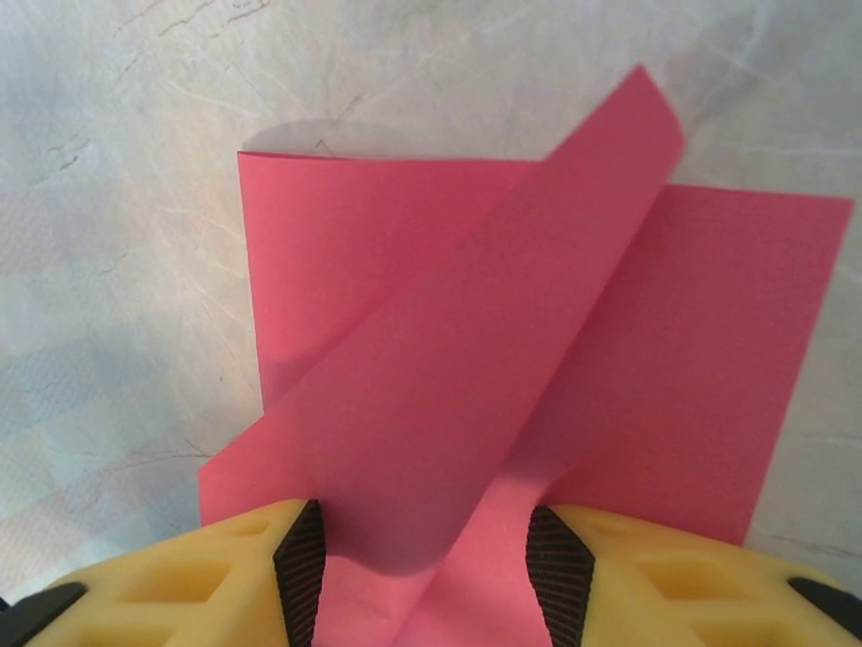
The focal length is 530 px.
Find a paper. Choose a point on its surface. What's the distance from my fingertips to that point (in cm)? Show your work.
Where the fingertips would meet: pixel (433, 525), depth ≈ 9.3 cm
Paper: pixel (477, 353), depth ≈ 7.9 cm
Ahead = object depth − fingertip depth = 7.9 − 9.3 = -1.4 cm
Right of the fingertips ≈ 0.6 cm
Down from the fingertips ≈ -3.1 cm
Total distance = √(ahead² + right² + down²) = √((-1.4)² + 0.6² + (-3.1)²) = 3.5 cm
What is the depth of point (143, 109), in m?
0.109
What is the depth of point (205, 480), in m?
0.111
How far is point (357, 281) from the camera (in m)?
0.092
